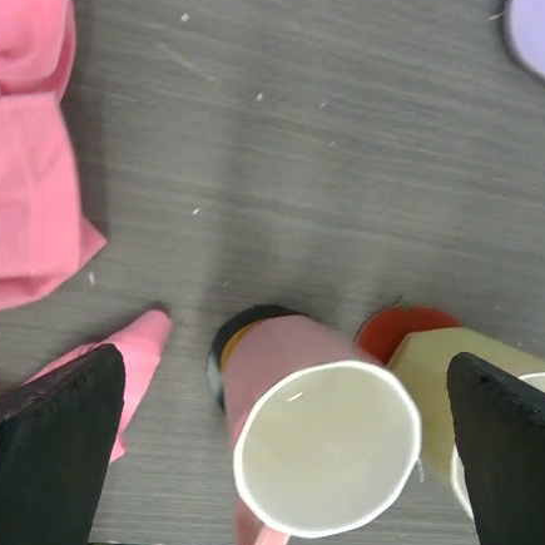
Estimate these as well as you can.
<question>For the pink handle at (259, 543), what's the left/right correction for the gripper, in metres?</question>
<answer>It's 0.012 metres to the left.</answer>
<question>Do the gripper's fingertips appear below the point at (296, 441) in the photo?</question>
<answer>No.</answer>
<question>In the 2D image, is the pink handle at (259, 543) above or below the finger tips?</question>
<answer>The pink handle at (259, 543) appears below the finger tips in the 2D image.</answer>
